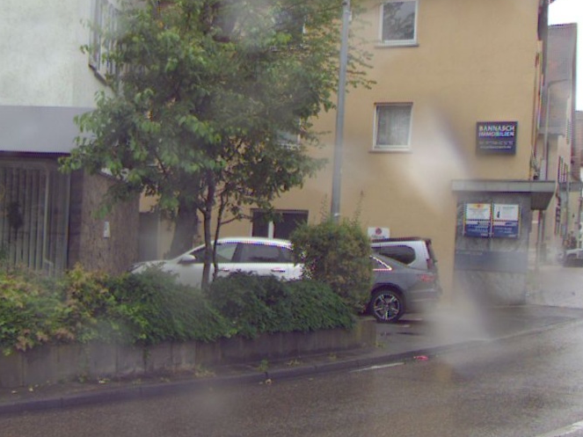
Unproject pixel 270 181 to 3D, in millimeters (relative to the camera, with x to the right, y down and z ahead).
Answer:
(-322, -488, 12071)

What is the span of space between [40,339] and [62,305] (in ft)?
1.64

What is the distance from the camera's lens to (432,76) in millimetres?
24922

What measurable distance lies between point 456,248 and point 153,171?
1541 cm

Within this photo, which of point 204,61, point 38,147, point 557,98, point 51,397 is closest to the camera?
point 51,397

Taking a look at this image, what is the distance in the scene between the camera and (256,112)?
11.7 metres

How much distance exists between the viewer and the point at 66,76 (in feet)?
43.9

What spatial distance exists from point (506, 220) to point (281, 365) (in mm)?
14188

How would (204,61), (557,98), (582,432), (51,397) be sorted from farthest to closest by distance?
(557,98) > (204,61) > (51,397) > (582,432)

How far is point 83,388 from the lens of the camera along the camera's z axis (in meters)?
8.95

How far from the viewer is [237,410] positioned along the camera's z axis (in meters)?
10.9

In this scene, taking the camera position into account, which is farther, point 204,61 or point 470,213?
point 470,213

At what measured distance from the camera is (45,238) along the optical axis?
48.3ft

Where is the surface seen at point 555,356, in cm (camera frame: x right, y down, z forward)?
(367, 190, 1319)

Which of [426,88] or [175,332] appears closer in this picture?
[175,332]

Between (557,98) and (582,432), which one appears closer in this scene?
(582,432)

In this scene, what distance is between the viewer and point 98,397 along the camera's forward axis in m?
9.17

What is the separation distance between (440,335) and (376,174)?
10770mm

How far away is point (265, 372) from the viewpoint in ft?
35.6

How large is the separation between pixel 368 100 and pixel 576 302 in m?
7.45

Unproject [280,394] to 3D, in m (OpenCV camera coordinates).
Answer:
(-0.17, 2.26, 11.71)

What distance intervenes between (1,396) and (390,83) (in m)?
18.6

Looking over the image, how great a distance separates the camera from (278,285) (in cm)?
1200
